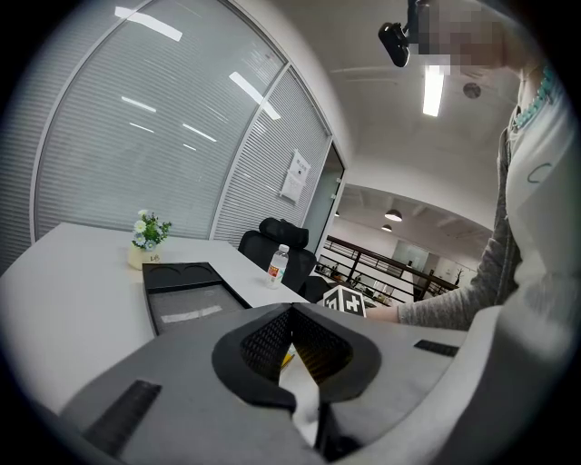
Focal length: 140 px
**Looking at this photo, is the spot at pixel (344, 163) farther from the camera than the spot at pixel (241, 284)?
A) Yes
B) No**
A

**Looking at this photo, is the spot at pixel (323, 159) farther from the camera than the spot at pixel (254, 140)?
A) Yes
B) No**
A

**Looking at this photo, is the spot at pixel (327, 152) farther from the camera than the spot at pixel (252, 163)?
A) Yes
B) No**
A

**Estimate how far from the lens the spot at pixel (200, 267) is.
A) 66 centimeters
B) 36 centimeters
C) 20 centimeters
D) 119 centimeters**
B

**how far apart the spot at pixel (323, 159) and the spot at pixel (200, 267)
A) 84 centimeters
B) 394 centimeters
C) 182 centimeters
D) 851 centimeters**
C

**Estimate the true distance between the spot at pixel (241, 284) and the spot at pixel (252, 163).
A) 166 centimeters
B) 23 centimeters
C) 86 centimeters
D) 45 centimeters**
C

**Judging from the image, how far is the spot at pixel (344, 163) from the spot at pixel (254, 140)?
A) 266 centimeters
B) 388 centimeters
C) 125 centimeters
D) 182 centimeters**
D

